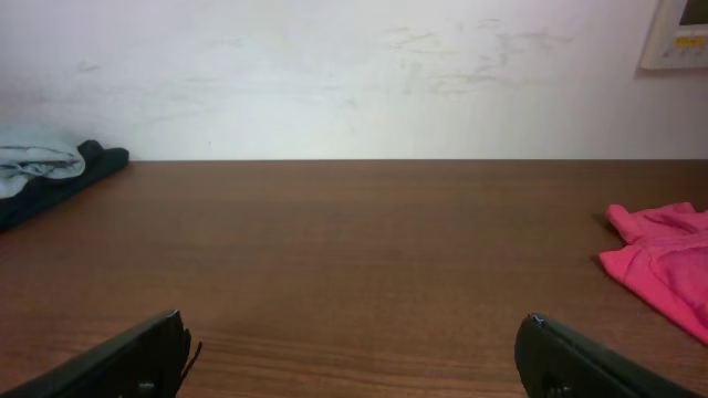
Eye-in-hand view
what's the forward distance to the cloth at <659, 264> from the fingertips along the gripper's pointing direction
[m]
around 0.21 metres
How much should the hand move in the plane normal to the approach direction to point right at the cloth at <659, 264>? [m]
right: 0.29 metres and down: 0.12 metres
